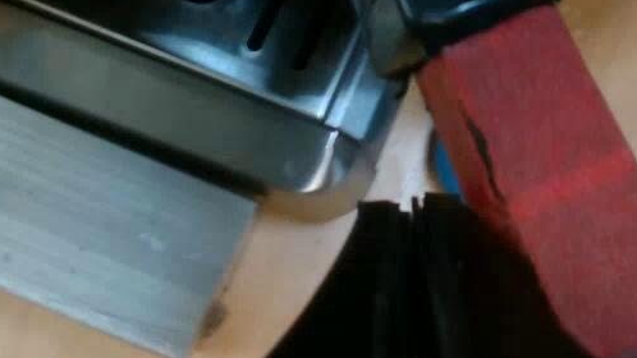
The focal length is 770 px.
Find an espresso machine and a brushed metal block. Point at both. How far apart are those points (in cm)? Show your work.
Espresso machine: at (159, 108), depth ≈ 24.2 cm
Brushed metal block: at (82, 223), depth ≈ 23.1 cm
Offset across the image ≈ 3.9 cm
Depth offset = 24.2 - 23.1 = 1.1 cm
Distance = √(offset across the image² + depth offset²) = √(3.9² + 1.1²) = 4.1 cm
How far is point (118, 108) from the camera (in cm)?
24.1
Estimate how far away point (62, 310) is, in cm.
22.5
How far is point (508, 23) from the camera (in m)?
0.112
